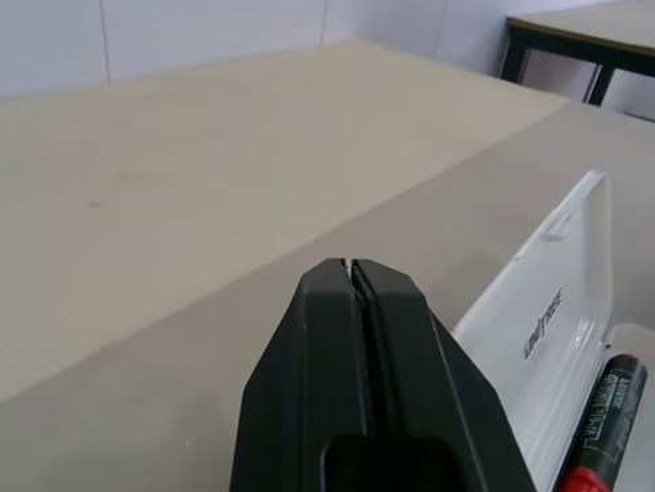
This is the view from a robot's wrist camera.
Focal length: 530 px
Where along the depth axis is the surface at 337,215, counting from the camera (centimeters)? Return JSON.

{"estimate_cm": 37.6}

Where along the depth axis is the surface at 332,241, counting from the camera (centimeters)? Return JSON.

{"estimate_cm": 34.5}

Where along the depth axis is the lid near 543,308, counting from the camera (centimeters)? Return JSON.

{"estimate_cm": 20.7}

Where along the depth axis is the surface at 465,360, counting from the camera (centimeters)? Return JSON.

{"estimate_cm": 7.1}

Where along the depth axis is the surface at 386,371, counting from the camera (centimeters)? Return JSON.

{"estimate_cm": 6.5}

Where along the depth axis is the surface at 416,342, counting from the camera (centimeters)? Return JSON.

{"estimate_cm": 6.8}

